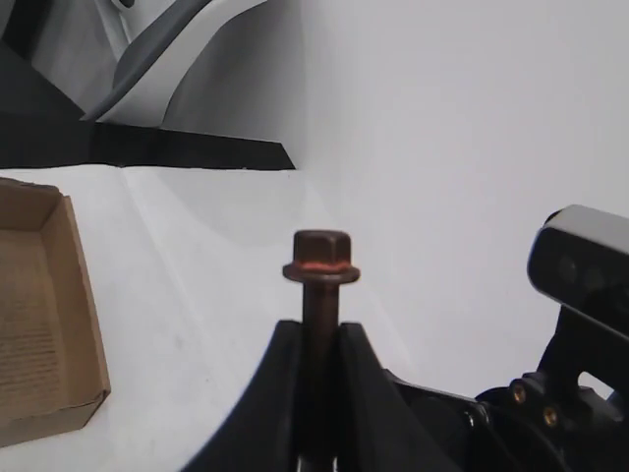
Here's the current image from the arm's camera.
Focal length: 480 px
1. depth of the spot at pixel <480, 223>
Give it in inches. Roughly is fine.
about 20 inches
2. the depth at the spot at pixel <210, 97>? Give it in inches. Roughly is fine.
about 27 inches
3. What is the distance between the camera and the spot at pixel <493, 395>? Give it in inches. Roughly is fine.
about 6 inches
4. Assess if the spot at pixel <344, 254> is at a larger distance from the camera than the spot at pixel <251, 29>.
no
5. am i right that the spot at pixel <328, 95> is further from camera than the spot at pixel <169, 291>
yes
